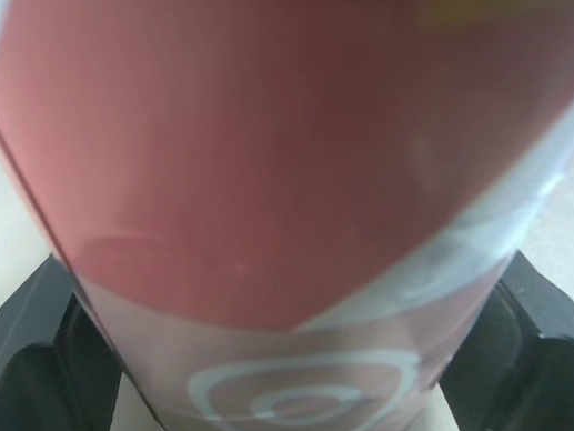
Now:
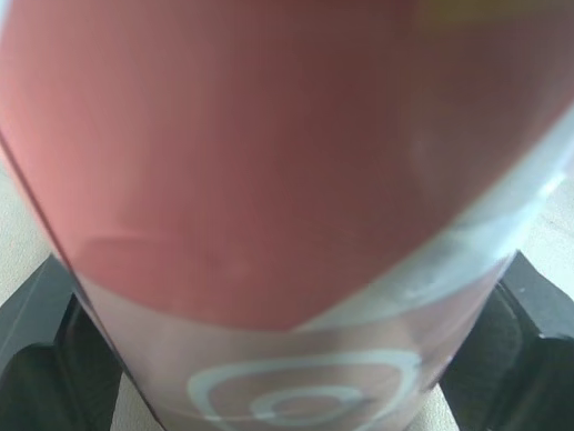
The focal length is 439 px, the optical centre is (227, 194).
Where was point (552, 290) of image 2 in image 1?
on the gripper
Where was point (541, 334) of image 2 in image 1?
on the gripper
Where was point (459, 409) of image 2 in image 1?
on the gripper
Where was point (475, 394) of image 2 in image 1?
on the gripper
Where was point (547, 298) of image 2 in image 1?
on the gripper
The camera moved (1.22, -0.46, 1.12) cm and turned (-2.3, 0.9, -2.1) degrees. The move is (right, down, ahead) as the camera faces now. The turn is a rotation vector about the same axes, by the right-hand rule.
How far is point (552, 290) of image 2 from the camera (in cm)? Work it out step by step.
Match in image 1: it moves with the camera, so can't triangulate
Depth by eye ≈ 6.3 cm
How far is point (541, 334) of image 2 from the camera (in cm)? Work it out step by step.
Match in image 1: it moves with the camera, so can't triangulate
Depth by eye ≈ 5.7 cm
